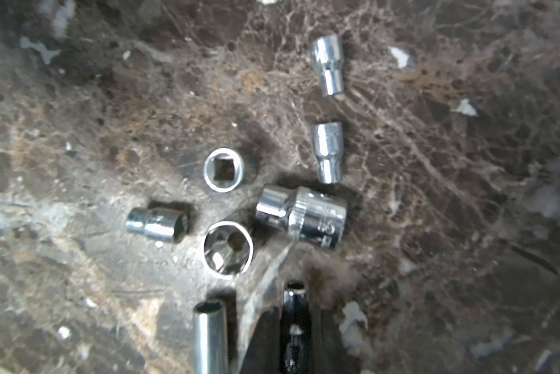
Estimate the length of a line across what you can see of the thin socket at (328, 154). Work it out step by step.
True span ~ 1.9 cm
Edges: (326, 123), (330, 183)
Span in the image = sqrt((330 - 326)**2 + (183 - 123)**2) = 60 px
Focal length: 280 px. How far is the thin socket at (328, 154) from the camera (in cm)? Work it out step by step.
Distance = focal length * true span / span in the image = 280 * 1.9 / 60 = 8.9 cm
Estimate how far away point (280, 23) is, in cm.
10.5
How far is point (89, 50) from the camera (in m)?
0.112
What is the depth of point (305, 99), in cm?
10.4
